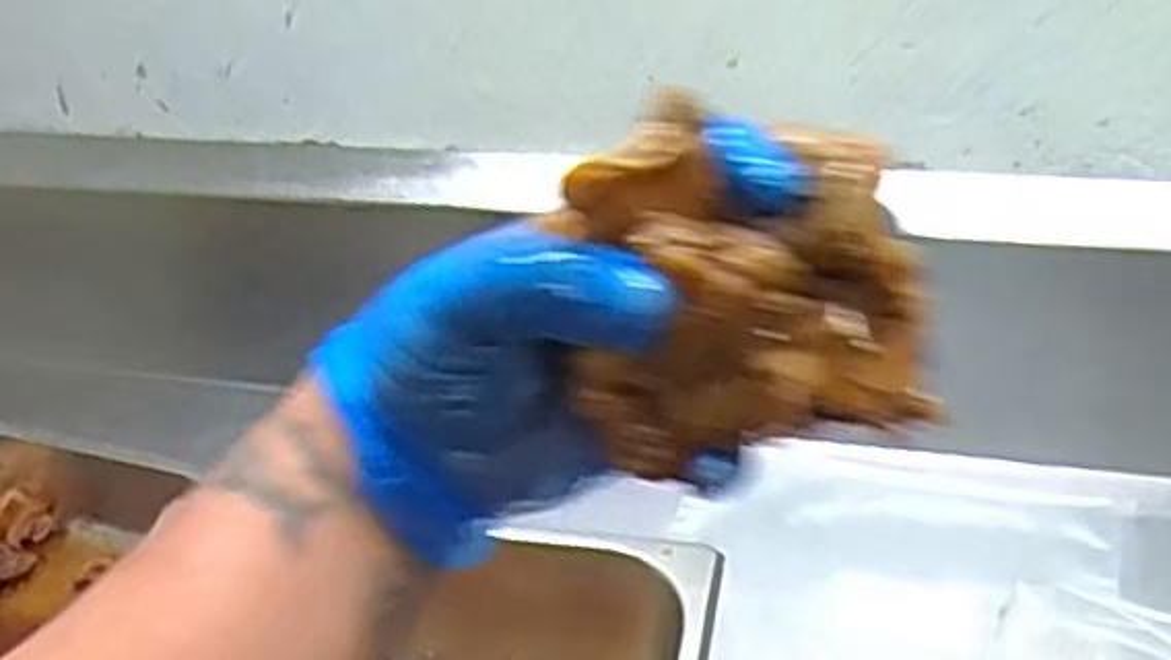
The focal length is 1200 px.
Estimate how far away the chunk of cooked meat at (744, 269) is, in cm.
30.8
